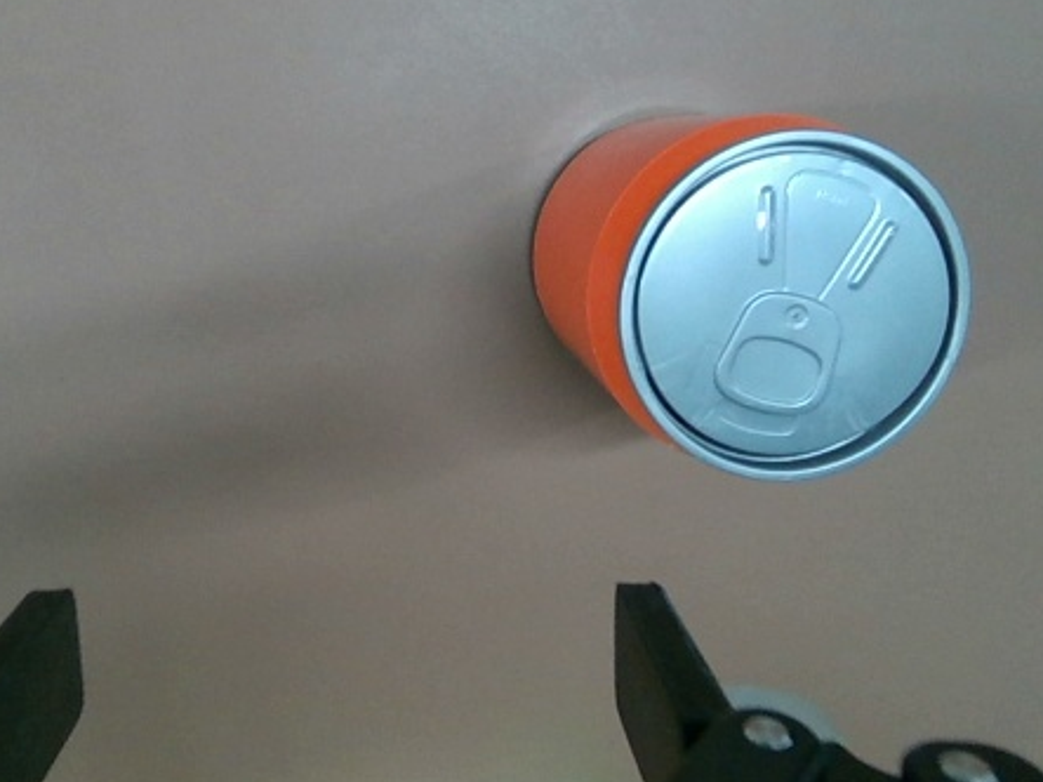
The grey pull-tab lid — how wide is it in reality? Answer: My estimate is 0.163 m.
